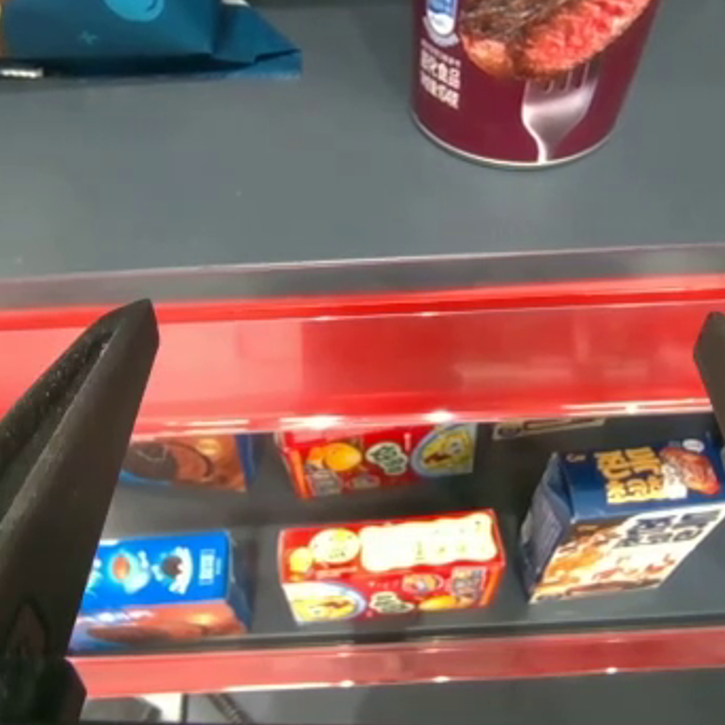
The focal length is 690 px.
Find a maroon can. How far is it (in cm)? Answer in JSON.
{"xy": [528, 47], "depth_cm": 18.0}
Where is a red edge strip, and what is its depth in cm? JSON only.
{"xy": [609, 651], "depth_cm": 50.2}
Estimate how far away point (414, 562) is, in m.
0.448
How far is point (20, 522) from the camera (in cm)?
7.8
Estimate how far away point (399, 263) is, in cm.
19.2
